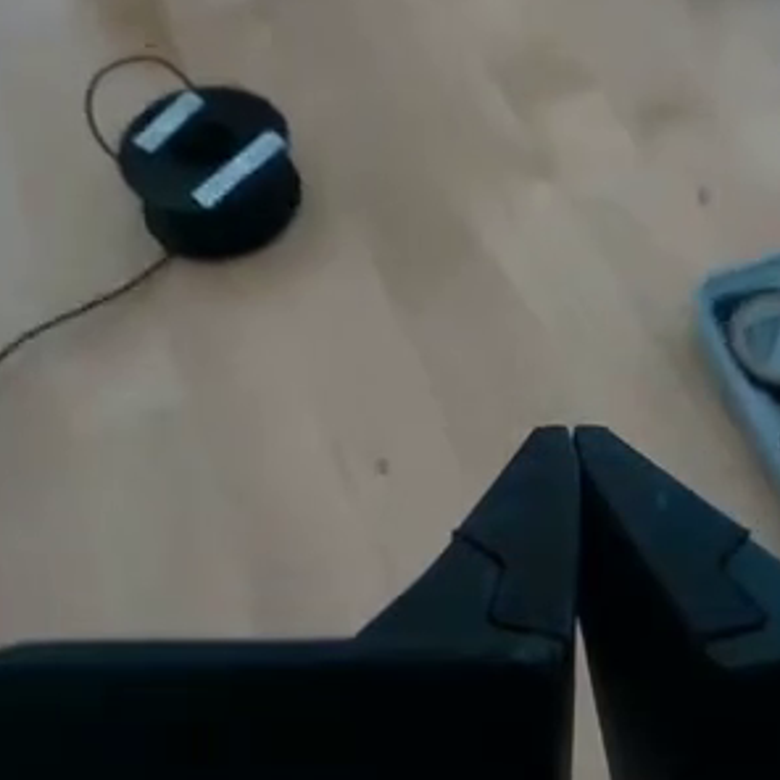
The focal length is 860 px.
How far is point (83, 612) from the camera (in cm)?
28.5
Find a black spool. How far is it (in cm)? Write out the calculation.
Location: (209, 175)
Endpoints: (185, 91), (239, 254)
Apparent span = √((239 - 185)² + (254 - 91)²) = 172 px
Physical span ≈ 7.0 cm
Depth = focal length × physical span / apparent span = 860 × 7.0 / 172 = 35.0 cm
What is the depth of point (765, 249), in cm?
35.4
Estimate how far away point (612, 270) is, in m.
0.350
